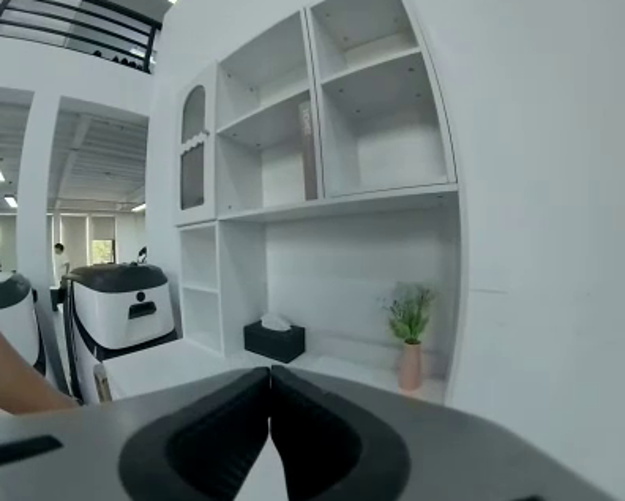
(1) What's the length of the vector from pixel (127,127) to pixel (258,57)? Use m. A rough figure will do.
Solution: Approx. 1.99 metres.
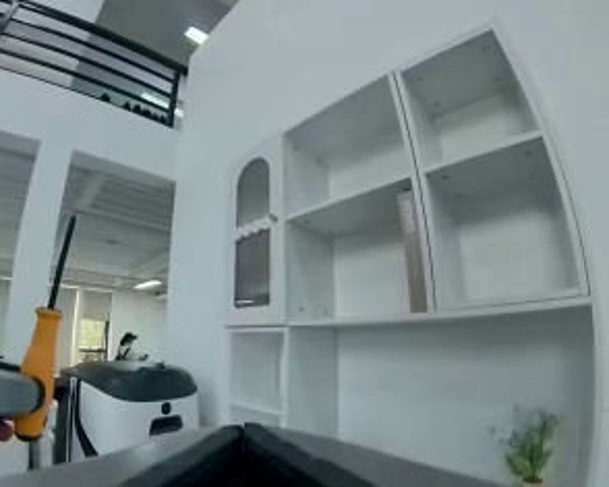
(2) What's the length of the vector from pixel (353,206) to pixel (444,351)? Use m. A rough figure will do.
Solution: Approx. 0.46 metres.
